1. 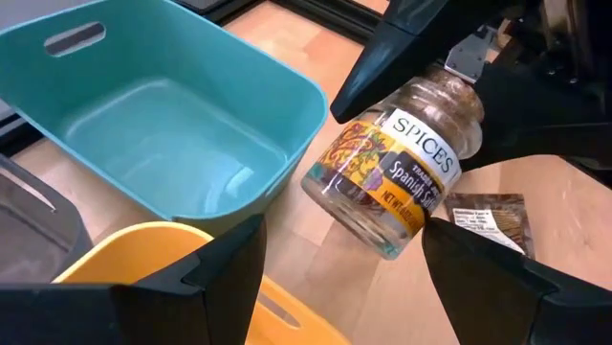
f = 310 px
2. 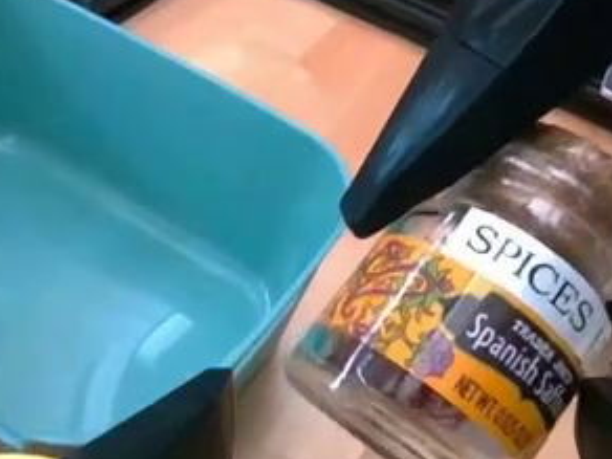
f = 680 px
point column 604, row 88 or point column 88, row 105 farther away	point column 604, row 88
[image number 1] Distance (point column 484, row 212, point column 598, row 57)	0.224 m
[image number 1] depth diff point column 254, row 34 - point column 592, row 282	0.114 m
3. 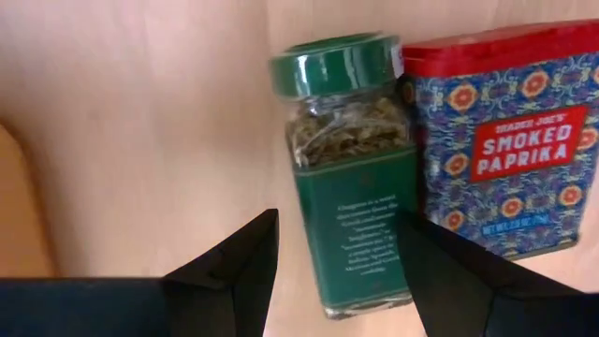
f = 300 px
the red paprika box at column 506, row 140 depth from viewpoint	0.105 m
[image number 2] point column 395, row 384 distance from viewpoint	0.095 m
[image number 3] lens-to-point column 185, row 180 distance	0.147 m
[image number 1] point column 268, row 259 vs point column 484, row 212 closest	point column 268, row 259
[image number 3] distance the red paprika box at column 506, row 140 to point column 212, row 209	0.131 m
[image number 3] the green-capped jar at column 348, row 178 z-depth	0.103 m
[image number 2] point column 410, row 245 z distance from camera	0.102 m
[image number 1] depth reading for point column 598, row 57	0.109 m
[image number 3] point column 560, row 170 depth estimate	0.112 m
